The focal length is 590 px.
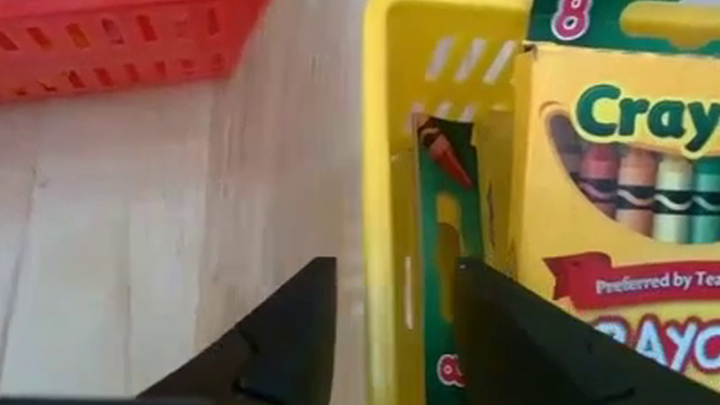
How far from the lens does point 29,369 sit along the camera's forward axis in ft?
0.444

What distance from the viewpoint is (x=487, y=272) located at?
97 millimetres

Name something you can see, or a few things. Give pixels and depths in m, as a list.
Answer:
- red tray [31, 51]: 0.120 m
- Crayola crayon box [691, 214]: 0.119 m

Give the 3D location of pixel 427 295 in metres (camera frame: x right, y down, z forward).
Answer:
(0.016, 0.022, 0.140)

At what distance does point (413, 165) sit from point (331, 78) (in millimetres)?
41

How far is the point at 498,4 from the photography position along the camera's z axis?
4.61 inches

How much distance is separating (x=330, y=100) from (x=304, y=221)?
36mm

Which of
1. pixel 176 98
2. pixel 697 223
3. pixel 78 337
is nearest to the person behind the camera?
pixel 697 223

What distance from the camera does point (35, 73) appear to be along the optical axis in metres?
0.132

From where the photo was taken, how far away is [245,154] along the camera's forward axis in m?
0.158

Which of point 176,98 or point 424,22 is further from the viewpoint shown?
point 176,98

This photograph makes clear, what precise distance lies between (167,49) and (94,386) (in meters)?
0.081

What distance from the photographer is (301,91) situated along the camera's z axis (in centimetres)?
16.7

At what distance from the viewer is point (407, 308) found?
14.0cm

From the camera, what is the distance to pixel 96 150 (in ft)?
0.498

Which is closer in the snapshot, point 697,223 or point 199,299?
point 697,223

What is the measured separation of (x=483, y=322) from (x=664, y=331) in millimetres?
54

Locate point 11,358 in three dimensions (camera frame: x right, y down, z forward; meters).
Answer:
(-0.082, 0.037, 0.135)
